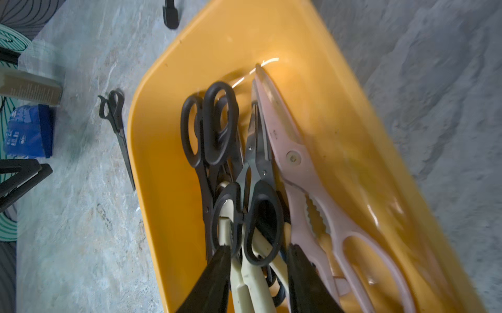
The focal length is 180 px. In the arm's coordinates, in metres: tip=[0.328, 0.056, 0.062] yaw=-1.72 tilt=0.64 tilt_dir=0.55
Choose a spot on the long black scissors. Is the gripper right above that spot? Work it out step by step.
Long black scissors: at (218, 141)
Going straight down, the gripper lands at: (274, 233)
Gap right in the picture ~ -0.053 m
Gap up in the picture ~ 0.062 m
Picture right, in the arm's axes = (cos(yaw), sin(yaw)) = (cos(-1.72), sin(-1.72)) = (-0.149, -0.989)
Picture up, in the arm's axes = (-sin(yaw), cos(yaw)) = (0.989, -0.149)
Move = gap right * picture right + gap up * picture up = -0.053 * (-0.149, -0.989) + 0.062 * (0.989, -0.149) = (0.069, 0.043) m
Target = tip + move = (0.328, 0.056) + (0.069, 0.043) = (0.397, 0.099) m
Length of the move = sqrt(0.069**2 + 0.043**2) = 0.081 m
Lined up (within 0.02 m)? 0.081 >= 0.02, so no
